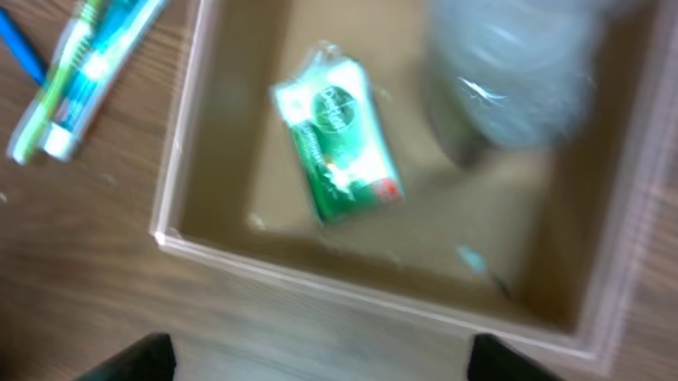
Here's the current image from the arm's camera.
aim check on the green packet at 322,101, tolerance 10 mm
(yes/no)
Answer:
No.
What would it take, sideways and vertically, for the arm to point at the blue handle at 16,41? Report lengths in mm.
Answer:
Left: 233 mm / up: 69 mm.
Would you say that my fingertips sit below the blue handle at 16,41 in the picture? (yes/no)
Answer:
Yes.
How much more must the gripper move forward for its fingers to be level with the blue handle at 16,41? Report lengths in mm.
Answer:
252 mm.
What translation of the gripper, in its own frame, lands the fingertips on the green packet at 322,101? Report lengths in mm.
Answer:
Right: 4 mm / up: 32 mm / forward: 192 mm.
